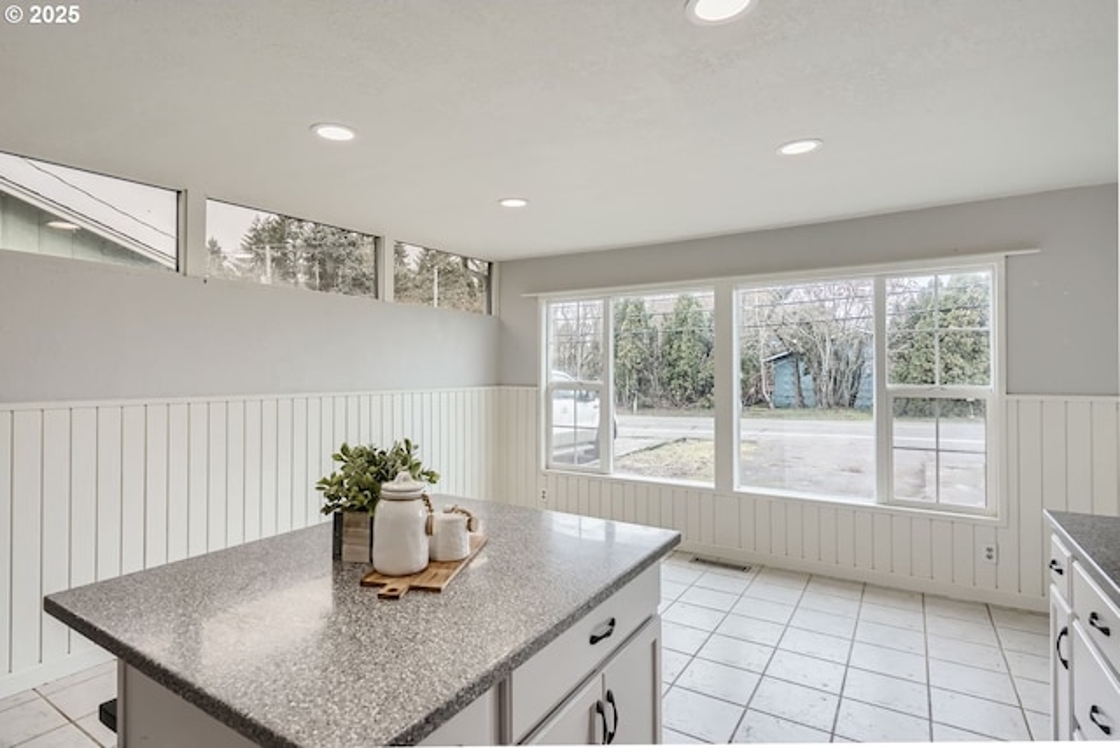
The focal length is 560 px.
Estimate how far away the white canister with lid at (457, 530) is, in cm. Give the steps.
Edge pixels: (453, 506), (453, 561)
Real size ≈ 14.6 cm
Size in the image = 561 - 506 = 55 px
Distance = focal length * real size / size in the image = 560 * 14.6 / 55 = 148.7 cm
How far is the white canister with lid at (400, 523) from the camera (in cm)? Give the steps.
Edge pixels: (400, 471), (400, 576)
Real size ≈ 25.7 cm
Size in the image = 576 - 471 = 105 px
Distance = focal length * real size / size in the image = 560 * 25.7 / 105 = 137.1 cm
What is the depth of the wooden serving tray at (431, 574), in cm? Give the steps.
Edge pixels: (362, 586), (487, 541)
Real size ≈ 32.0 cm
Size in the image = sqrt((487 - 362)^2 + (586 - 541)^2) = 133 px
Distance = focal length * real size / size in the image = 560 * 32.0 / 133 = 134.7 cm
